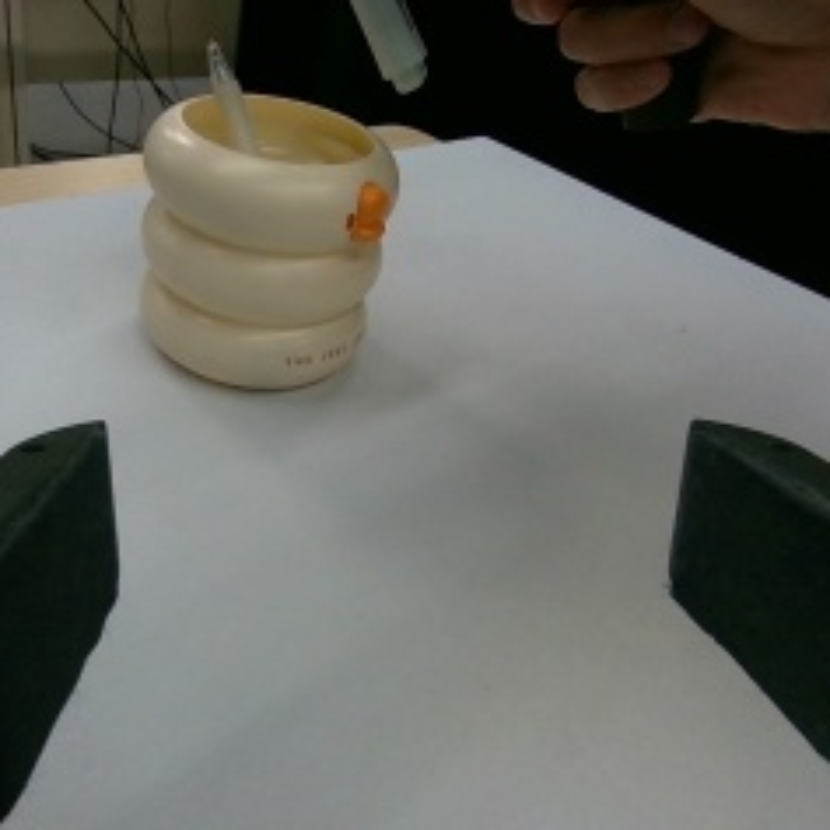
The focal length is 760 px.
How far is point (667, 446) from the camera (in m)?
0.351
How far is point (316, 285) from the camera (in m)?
0.297
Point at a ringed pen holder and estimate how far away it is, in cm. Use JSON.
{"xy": [260, 222], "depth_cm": 27.4}
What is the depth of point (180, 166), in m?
0.277
